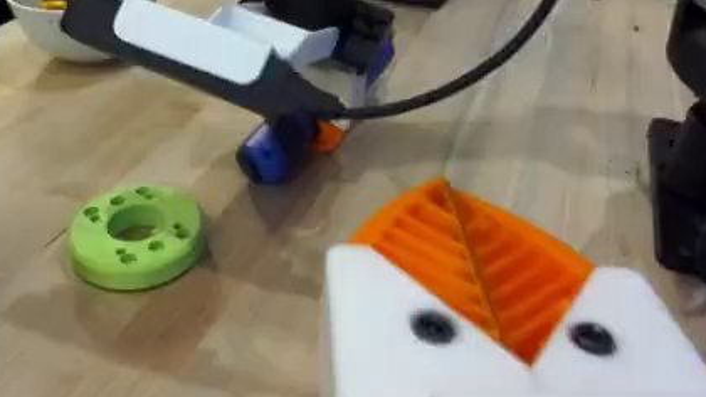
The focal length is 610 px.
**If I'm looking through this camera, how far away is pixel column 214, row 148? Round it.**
0.51 meters

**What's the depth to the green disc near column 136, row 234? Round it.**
0.41 meters

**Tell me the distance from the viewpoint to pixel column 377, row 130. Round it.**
0.54 meters

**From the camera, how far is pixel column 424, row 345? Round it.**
0.11 meters

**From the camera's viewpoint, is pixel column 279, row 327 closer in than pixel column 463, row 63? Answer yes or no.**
yes

